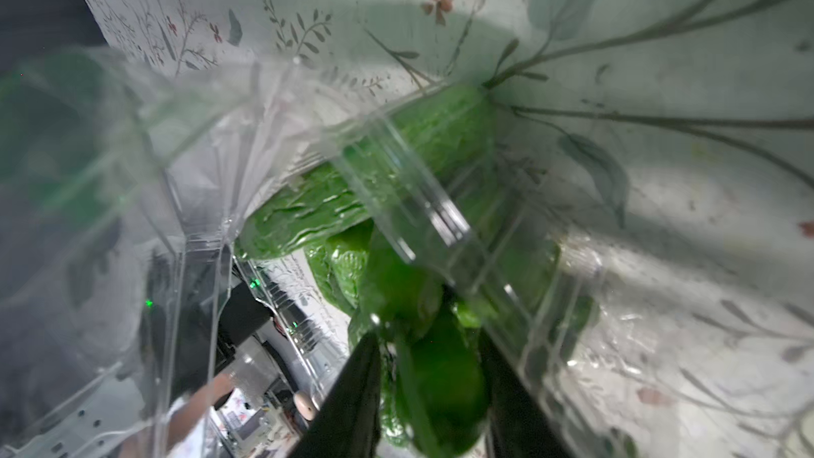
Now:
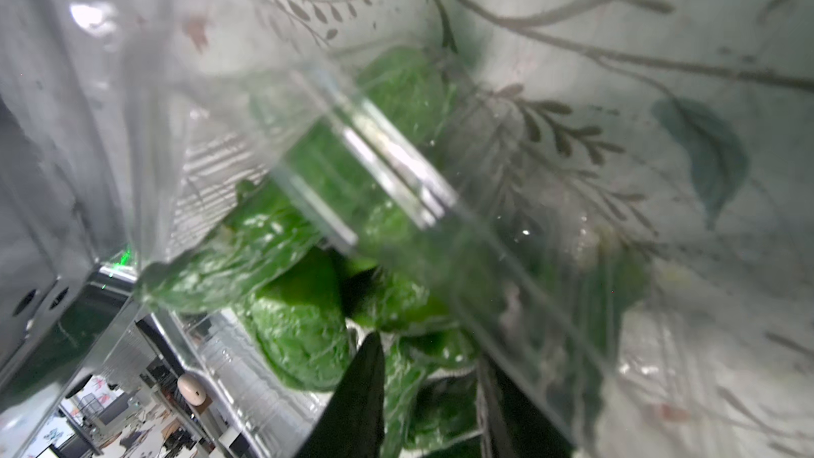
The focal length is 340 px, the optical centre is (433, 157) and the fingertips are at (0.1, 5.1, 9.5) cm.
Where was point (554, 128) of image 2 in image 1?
[505, 161]
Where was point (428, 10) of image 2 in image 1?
[414, 89]
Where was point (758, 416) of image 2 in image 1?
[719, 396]
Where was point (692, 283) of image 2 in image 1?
[627, 274]
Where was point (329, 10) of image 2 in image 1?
[358, 94]
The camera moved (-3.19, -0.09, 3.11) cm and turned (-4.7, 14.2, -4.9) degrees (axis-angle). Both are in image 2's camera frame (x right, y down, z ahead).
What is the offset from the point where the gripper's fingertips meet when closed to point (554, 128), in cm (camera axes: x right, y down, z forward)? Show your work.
In image 1: (505, 161)
Lens distortion: small
Without the rotation = (505, 161) rotated by (4.7, -14.2, 4.9) degrees = (420, 136)
Disparity in x = 420 − 554 = -134 px
Pixels from centre = 420 − 433 = -13 px
Depth = (focal length × move right − pixels from centre × move ahead) / disparity = (340 × (-3.19) − (-13) × 3.11) / (-134) = (-1084.6 − (-40.43)) / (-134) = -1044.17 / (-134) = 7.8 cm
Right of the camera = (x − centre x) × depth / focal length = (554 − 433) × 7.8 / 340 = 2.8 cm
Down from the camera = (y − centre y) × depth / focal length = (128 − 157) × 7.8 / 340 = -0.7 cm
Offset = (right, down, depth) − fingertips = (2.8, -0.7, 7.8) − (0.1, 5.1, 9.5) = (2.7, -5.8, -1.7) cm
Is that point where the fingertips would close? no
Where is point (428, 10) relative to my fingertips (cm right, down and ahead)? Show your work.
In image 1: (414, 89)
Lens distortion: small
Without the rotation = (414, 89) rotated by (4.7, -14.2, 4.9) degrees = (333, 50)
Disparity in x = 333 − 428 = -95 px
Pixels from centre = 333 − 433 = -100 px
Depth = (focal length × move right − pixels from centre × move ahead) / disparity = (340 × (-3.19) − (-100) × 3.11) / (-95) = (-1084.6 − (-311)) / (-95) = -773.6 / (-95) = 8.1 cm
Right of the camera ≈ -0.1 cm
Down from the camera ≈ -3.3 cm
Offset = (right, down, depth) − fingertips = (-0.1, -3.3, 8.1) − (0.1, 5.1, 9.5) = (-0.2, -8.4, -1.4) cm
Is that point where the fingertips would close? no
